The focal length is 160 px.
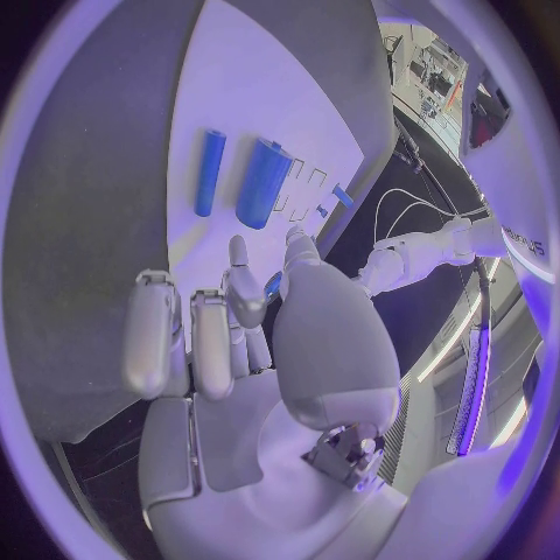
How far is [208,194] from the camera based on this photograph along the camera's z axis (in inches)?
4.19

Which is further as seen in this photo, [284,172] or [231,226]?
[231,226]

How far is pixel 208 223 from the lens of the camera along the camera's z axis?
0.138 m

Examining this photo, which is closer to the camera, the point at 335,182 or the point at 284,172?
the point at 284,172

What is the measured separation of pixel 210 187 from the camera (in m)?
0.103

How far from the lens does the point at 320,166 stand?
20.0 cm

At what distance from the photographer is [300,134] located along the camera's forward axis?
139 millimetres

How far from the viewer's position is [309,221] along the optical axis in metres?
0.300

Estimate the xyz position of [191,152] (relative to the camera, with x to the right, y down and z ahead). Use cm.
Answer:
(-5.6, -6.9, 8.5)

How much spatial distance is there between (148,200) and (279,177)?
0.102 metres

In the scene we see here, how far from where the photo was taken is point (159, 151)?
0.232ft

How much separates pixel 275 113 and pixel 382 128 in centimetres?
35.1

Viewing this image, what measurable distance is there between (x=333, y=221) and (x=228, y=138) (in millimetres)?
417

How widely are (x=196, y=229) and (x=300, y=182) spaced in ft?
0.428

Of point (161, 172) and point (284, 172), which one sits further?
point (284, 172)

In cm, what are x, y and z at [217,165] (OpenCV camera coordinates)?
(-3.9, -6.4, 9.5)

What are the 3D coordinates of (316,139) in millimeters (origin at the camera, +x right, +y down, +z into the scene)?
(52, -136, 158)

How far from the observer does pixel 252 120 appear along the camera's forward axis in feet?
0.322

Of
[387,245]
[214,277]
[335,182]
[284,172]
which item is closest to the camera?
[284,172]

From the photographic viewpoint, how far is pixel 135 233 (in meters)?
0.089

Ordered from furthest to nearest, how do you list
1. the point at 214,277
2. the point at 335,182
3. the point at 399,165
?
the point at 399,165 → the point at 335,182 → the point at 214,277

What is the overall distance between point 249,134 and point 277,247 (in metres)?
0.188

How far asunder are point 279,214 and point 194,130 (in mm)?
151
